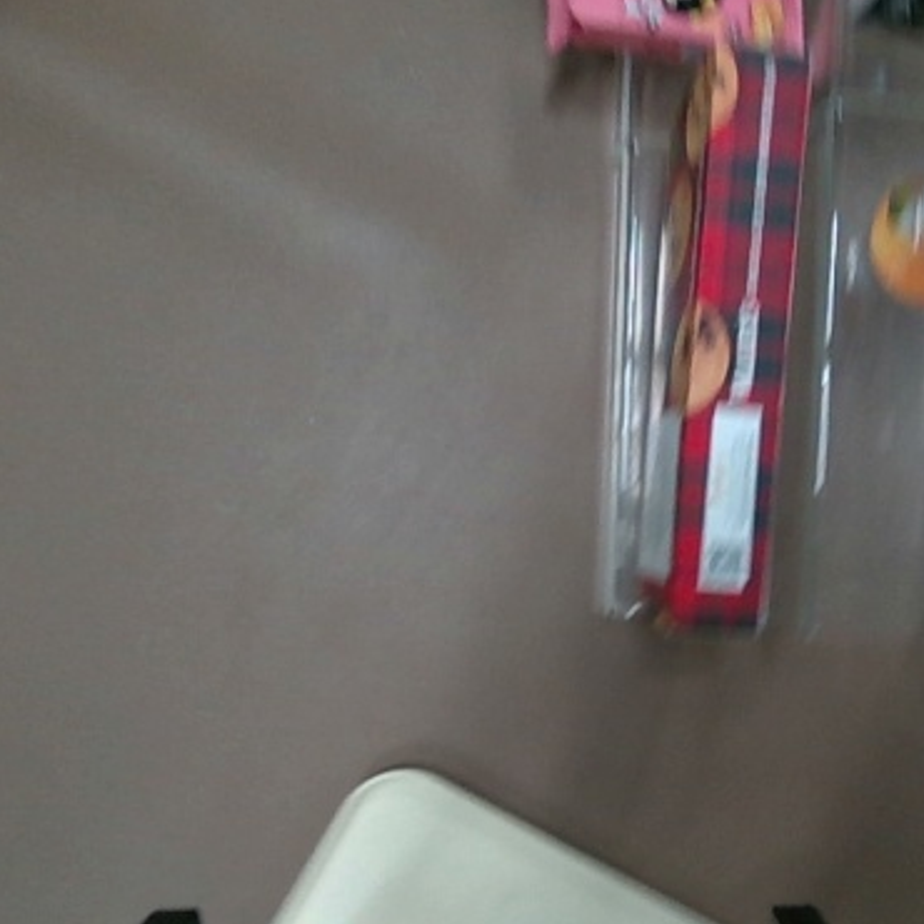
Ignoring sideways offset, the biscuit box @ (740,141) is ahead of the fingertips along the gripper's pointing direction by 25.7 cm.
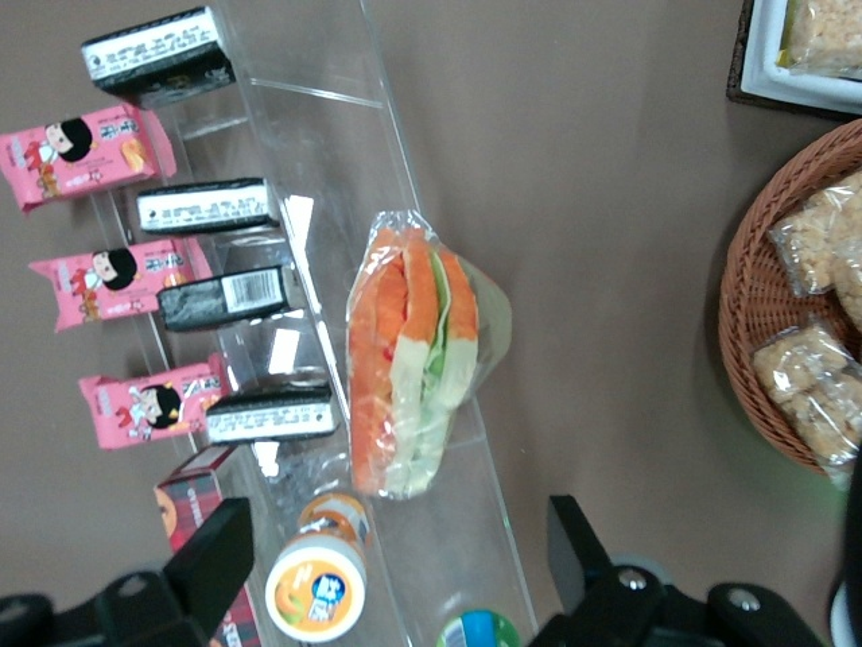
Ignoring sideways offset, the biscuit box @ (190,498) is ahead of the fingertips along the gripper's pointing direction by 17.2 cm.
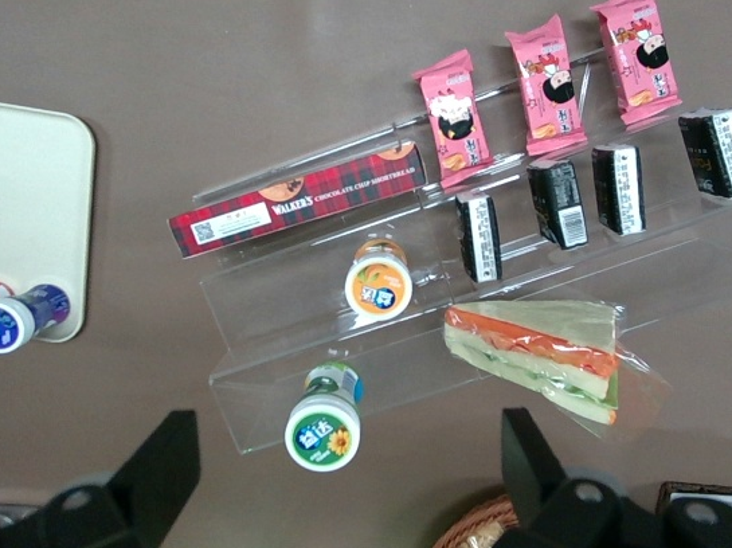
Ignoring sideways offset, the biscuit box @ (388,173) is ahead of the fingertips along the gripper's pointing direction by 32.1 cm.
